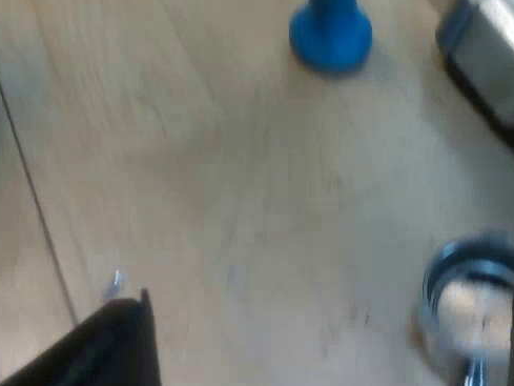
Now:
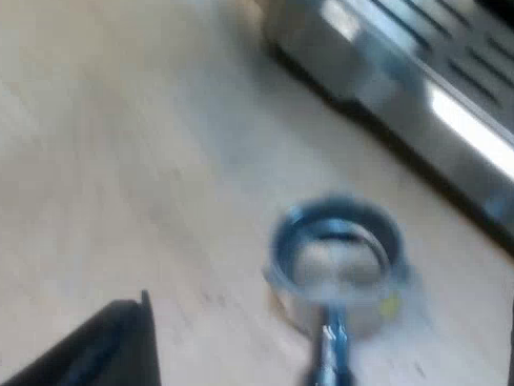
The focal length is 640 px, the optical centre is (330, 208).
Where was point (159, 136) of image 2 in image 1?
[325, 139]
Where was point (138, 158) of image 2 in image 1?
[303, 158]
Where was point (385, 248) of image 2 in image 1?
out of view
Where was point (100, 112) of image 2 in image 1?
[274, 108]
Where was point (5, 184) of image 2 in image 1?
[186, 166]
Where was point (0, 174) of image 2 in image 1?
[182, 155]
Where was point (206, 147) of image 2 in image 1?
[367, 157]
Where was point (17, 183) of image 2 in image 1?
[196, 167]
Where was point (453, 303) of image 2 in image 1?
out of view
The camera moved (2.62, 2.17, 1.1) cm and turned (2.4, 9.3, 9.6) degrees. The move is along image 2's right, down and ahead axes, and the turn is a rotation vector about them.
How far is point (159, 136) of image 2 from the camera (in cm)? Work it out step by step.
Same point in image 1: (325, 139)
Lens distortion: small
With the camera's turn undone = (325, 139) rotated by (-2.4, -9.3, -9.6) degrees = (211, 176)
Shift in x = 211 − 159 = 52 px
Pixels from centre = 211 − 330 = -119 px
Depth = (focal length × move right − pixels from centre × move ahead) / shift = (640 × 2.62 − (-119) × 1.1) / 52 = (1676.8 − (-130.9)) / 52 = 1807.7 / 52 = 34.8 cm
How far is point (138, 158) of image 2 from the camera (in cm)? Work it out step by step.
Same point in image 1: (303, 158)
Lens distortion: small
With the camera's turn undone = (303, 158) rotated by (-2.4, -9.3, -9.6) degrees = (192, 198)
Shift in x = 192 − 138 = 54 px
Pixels from centre = 192 − 330 = -138 px
Depth = (focal length × move right − pixels from centre × move ahead) / shift = (640 × 2.62 − (-138) × 1.1) / 54 = (1676.8 − (-151.8)) / 54 = 1828.6 / 54 = 33.9 cm
